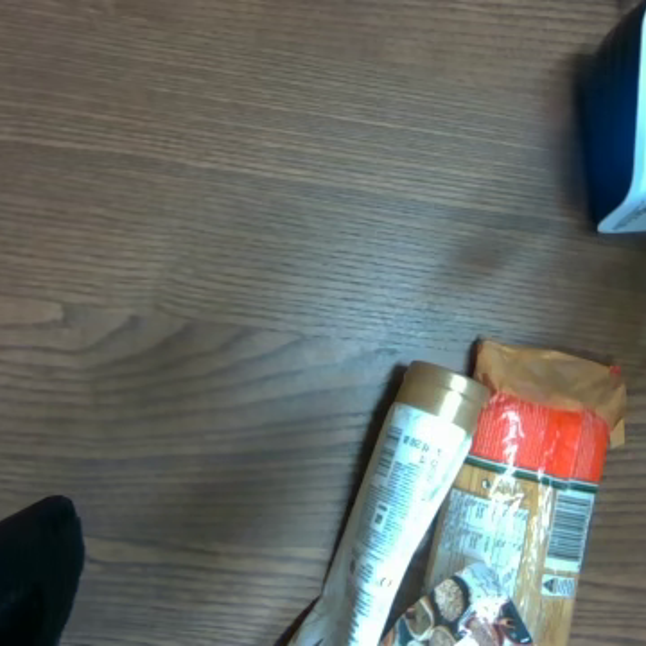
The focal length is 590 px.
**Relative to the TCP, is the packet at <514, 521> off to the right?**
yes

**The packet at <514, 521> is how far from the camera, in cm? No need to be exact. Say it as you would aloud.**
thirty-two centimetres

